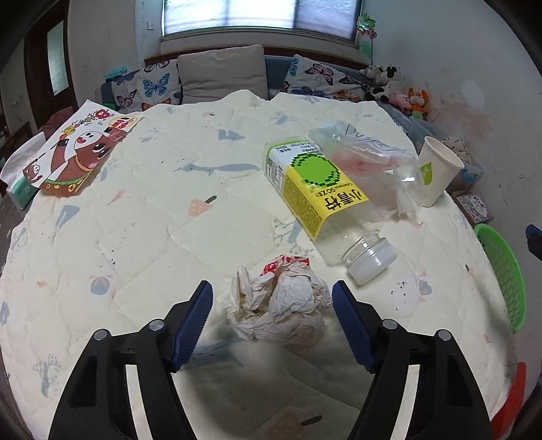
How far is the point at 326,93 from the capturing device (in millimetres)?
1172

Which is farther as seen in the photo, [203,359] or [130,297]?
[130,297]

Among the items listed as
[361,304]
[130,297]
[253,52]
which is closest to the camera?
[361,304]

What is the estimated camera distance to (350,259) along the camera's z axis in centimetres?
15.3

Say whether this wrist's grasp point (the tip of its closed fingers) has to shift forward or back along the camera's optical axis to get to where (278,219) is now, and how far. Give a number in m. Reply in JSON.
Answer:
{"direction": "forward", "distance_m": 0.069}

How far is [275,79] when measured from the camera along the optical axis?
119.7 cm

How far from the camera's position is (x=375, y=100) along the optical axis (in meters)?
1.19

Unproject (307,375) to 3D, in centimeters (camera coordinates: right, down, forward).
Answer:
(2.5, 9.8, 11.5)

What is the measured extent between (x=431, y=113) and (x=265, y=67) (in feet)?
3.83

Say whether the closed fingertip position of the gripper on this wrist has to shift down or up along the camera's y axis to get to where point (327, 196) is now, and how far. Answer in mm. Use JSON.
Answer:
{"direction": "up", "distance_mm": 62}

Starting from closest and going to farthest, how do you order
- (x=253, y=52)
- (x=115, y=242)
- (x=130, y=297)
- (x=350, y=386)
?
(x=350, y=386)
(x=130, y=297)
(x=115, y=242)
(x=253, y=52)

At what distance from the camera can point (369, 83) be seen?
119.8 cm

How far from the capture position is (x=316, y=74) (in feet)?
3.67

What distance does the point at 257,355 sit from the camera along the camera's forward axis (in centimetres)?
12.3

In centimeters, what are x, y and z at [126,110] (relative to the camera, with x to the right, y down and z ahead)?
(-102.6, -85.5, 104.2)

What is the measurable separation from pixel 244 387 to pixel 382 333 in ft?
0.32

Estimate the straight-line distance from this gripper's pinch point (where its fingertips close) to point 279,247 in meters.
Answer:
0.05

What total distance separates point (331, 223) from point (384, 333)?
9.9cm

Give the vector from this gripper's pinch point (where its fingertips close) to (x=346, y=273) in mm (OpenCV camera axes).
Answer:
(65, 2, 37)

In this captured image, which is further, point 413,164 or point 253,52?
point 253,52

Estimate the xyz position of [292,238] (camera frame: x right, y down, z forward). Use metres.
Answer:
(0.020, 0.007, 0.187)

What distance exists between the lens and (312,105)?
402mm

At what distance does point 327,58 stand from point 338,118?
63.66 inches

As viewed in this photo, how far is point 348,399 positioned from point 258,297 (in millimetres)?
102

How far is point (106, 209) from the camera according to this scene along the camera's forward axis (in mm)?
196

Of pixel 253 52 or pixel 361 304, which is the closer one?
pixel 361 304

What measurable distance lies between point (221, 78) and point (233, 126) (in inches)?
45.14
